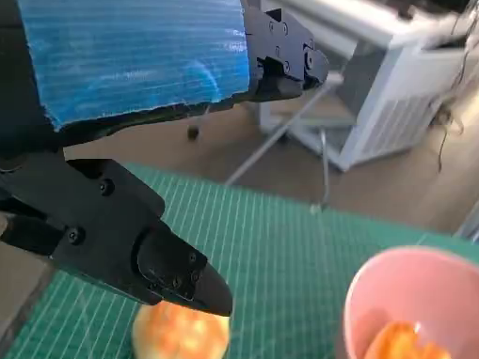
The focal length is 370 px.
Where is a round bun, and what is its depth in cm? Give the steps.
Position in the image: (181, 343)
Edge pixels: (132, 340), (229, 340)
Size in the image = 229 - 132 = 97 px
Actual size ≈ 7.2 cm
Depth = focal length * actual size / size in the image = 370 * 7.2 / 97 = 27.5 cm
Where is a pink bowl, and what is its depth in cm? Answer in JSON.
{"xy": [443, 306], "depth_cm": 33.0}
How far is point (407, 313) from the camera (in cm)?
33.4
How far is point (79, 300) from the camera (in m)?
0.317
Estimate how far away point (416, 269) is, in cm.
32.7
